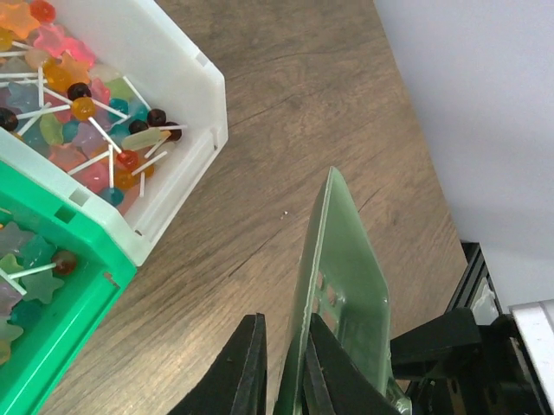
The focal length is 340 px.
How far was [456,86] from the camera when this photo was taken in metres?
0.530

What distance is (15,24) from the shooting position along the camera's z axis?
0.666 ft

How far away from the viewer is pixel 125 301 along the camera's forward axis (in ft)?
0.788

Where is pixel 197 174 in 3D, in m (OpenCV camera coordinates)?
(-0.060, -0.027, 0.248)

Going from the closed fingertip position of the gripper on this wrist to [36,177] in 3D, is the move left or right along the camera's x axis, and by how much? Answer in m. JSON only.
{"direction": "left", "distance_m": 0.108}

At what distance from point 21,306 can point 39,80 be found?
0.136 m

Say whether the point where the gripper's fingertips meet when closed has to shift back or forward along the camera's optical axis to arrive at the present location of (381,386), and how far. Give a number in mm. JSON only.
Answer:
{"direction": "forward", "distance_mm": 54}

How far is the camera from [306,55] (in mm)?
392

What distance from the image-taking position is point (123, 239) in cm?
18.5

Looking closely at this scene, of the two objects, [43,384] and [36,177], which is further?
[43,384]

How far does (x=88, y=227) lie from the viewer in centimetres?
16.0

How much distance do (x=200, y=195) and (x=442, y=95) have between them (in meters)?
0.459

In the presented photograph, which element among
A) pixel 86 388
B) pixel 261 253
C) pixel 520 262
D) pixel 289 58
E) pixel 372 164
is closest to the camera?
pixel 86 388

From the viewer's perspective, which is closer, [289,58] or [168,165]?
[168,165]

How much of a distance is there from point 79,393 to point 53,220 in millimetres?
135

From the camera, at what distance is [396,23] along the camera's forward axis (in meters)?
0.536

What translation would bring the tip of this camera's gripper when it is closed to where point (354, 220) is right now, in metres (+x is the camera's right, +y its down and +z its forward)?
(0.030, -0.031, 0.047)

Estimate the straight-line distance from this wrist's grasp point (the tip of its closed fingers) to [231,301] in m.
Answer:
0.211

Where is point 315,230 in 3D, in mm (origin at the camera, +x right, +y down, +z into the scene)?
(11, 6, 109)

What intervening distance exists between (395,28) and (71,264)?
562 mm

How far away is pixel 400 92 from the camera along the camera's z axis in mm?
523

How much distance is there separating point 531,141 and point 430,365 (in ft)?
1.553

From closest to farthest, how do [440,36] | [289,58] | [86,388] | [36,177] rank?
[36,177] → [86,388] → [289,58] → [440,36]

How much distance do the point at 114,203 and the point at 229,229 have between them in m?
0.102

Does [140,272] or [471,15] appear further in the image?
[471,15]

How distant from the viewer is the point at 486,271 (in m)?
0.670

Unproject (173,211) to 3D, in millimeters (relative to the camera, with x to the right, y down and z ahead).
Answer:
(-74, 1, 233)
